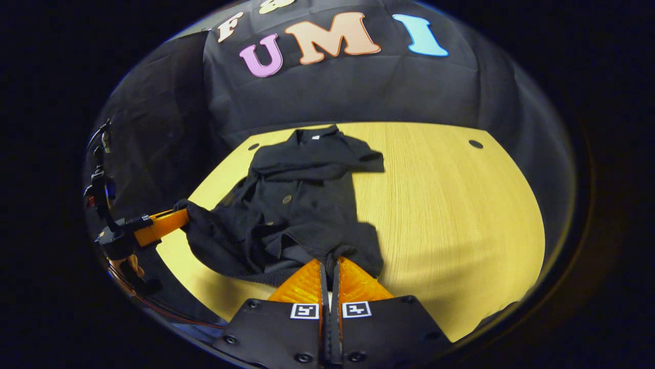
| direct distance the point at (261, 254)–the point at (386, 200) (cm) | 24.5 |
| direct distance the point at (262, 126)–the point at (446, 236) (cm) | 102.3 |
| direct distance the point at (404, 181)–the point at (447, 226) (cm) | 14.3 |
| the point at (416, 143) z-depth (cm) | 41.6 |
